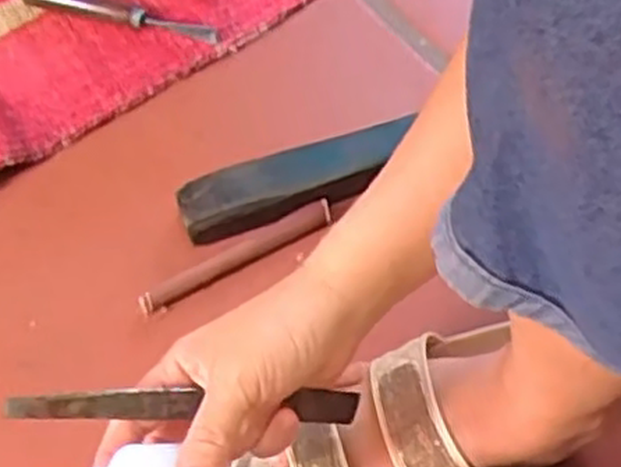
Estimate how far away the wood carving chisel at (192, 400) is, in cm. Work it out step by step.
Edges: (4, 404), (358, 404)
Actual span ≈ 16.9 cm
Span in pixels = 358 - 4 = 354 px
Focal length ≈ 850 px
Depth = focal length · actual span / span in pixels = 850 · 16.9 / 354 = 40.6 cm
